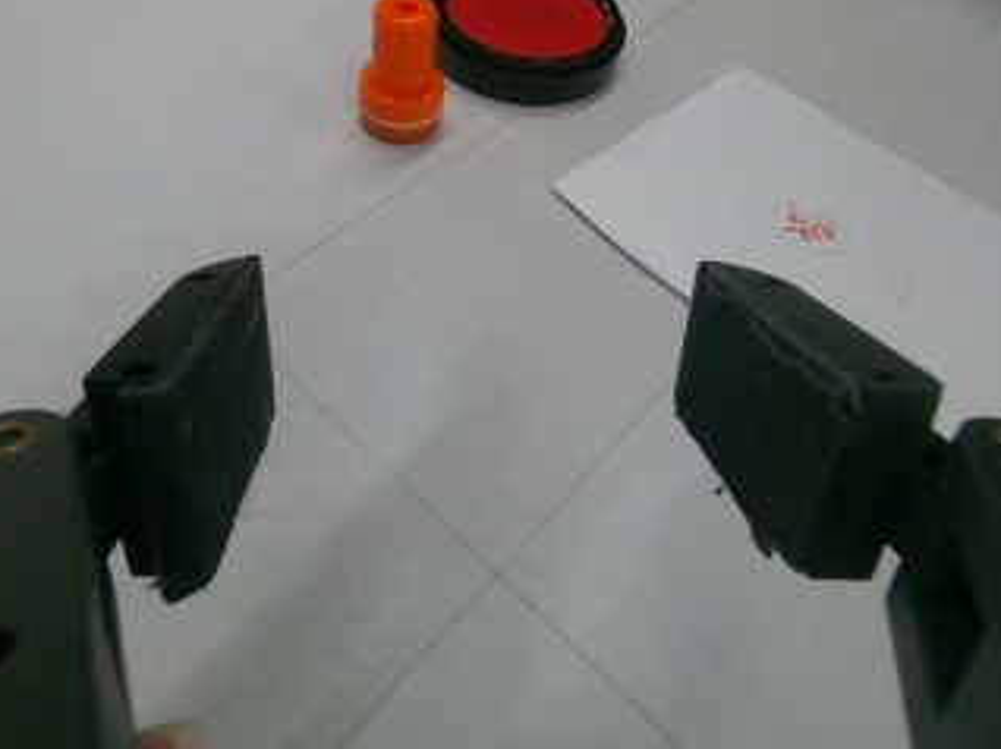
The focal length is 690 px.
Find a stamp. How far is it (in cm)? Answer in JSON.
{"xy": [401, 70], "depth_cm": 19.1}
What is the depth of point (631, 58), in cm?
24.1
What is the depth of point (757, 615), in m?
0.138
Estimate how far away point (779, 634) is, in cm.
13.7
